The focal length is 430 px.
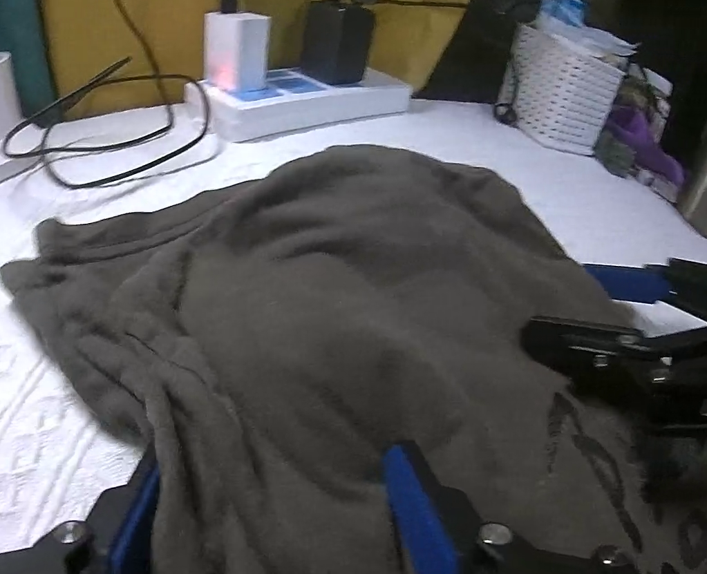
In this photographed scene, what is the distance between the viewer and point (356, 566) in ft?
0.300

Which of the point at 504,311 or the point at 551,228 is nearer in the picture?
the point at 504,311

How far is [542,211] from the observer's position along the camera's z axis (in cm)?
28.8

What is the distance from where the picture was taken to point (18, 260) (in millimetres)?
144

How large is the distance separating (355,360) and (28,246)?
0.165 meters

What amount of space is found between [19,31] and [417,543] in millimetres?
363

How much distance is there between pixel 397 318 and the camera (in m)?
0.153

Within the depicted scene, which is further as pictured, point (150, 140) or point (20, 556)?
point (150, 140)

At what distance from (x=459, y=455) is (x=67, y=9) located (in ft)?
1.159

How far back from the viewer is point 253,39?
0.249 meters

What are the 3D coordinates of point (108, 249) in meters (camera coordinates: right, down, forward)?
(-0.102, -0.019, 0.159)

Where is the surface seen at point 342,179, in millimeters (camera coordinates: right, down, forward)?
(-4, -48, 184)

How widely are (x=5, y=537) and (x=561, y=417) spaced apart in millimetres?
193

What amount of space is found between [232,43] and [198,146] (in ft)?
0.256

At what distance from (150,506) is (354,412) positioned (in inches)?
2.59

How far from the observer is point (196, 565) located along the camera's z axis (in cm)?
7.6

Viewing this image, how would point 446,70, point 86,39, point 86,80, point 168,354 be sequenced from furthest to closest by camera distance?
1. point 446,70
2. point 86,80
3. point 86,39
4. point 168,354

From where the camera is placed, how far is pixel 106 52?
24.7cm

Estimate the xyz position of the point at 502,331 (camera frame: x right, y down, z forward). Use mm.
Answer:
(62, 17, 168)

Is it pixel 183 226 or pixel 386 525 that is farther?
pixel 183 226

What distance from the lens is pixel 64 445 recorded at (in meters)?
0.105

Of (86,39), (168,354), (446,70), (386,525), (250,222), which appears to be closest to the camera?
(386,525)

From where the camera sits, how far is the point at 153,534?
7.4 centimetres
